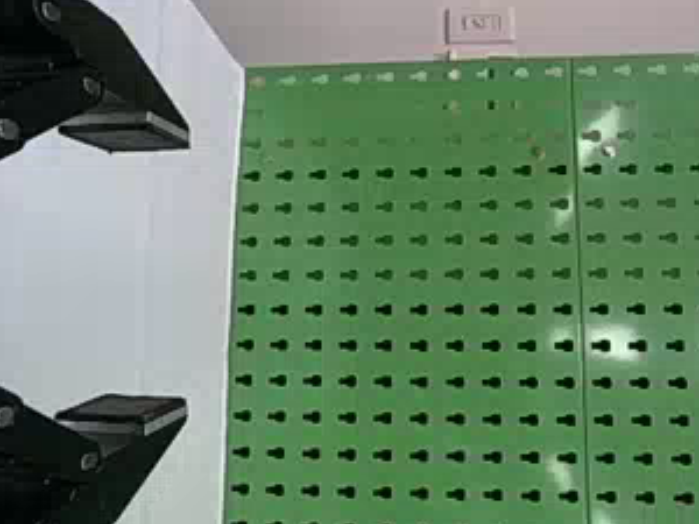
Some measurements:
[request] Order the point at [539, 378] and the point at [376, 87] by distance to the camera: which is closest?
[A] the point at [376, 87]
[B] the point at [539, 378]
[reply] [B]
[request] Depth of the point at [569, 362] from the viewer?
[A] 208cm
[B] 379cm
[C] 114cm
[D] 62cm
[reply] [D]
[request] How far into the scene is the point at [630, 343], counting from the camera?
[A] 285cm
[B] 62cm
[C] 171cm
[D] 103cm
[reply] [B]
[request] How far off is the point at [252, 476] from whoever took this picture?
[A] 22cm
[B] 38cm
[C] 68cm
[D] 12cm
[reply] [C]
